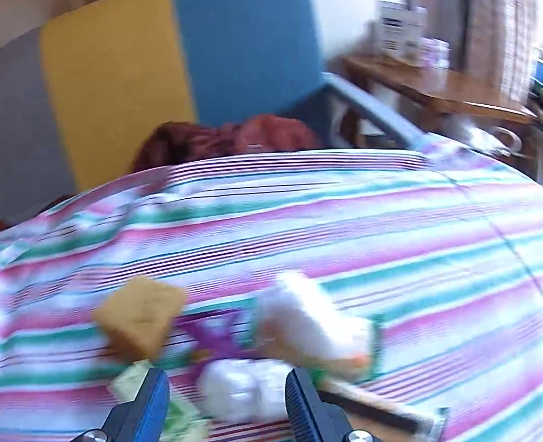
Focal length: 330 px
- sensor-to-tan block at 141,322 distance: 22.8cm
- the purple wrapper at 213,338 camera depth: 21.8cm
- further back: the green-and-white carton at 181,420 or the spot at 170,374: The spot at 170,374
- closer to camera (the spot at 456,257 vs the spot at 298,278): The spot at 298,278
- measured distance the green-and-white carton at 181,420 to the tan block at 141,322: 8.8cm
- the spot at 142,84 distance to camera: 75.8cm
